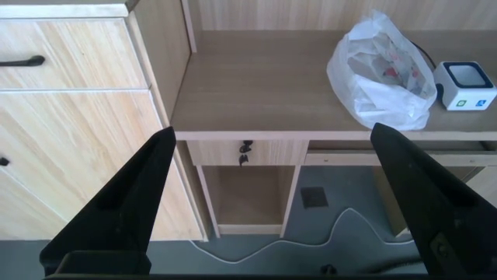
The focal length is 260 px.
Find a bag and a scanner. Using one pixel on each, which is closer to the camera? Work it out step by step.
Bag: pixel (381, 70), depth: about 69.2 cm
Scanner: pixel (466, 84), depth: about 57.8 cm
Compare the depths: 57.8 < 69.2
Closer: scanner
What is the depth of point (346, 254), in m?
1.03
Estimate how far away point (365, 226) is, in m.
1.09
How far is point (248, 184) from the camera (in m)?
1.08
